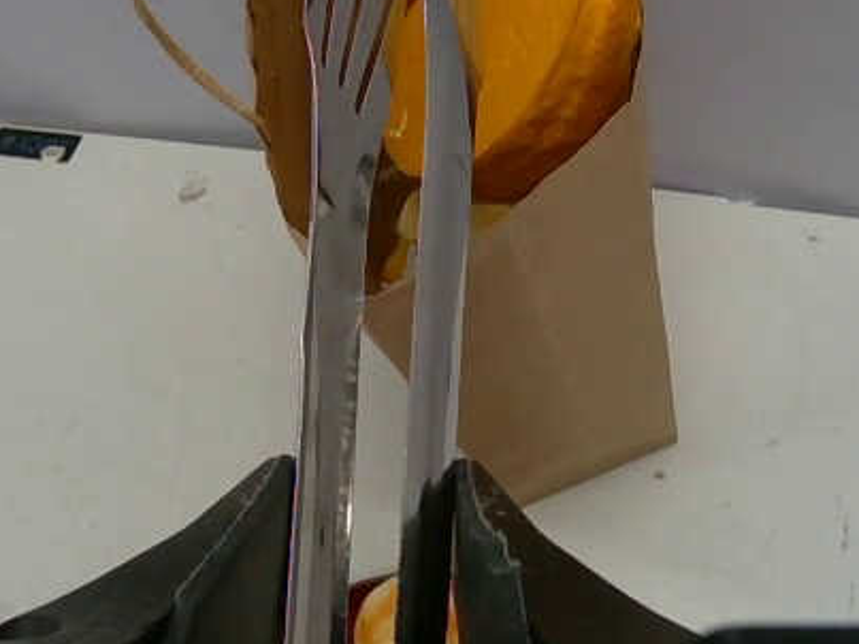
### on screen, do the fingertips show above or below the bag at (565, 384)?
The fingertips appear below the bag at (565, 384) in the image.

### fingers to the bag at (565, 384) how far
About 0.276 m from the bag at (565, 384).

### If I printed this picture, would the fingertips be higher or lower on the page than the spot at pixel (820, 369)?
In the picture, the fingertips appear lower than the spot at pixel (820, 369).

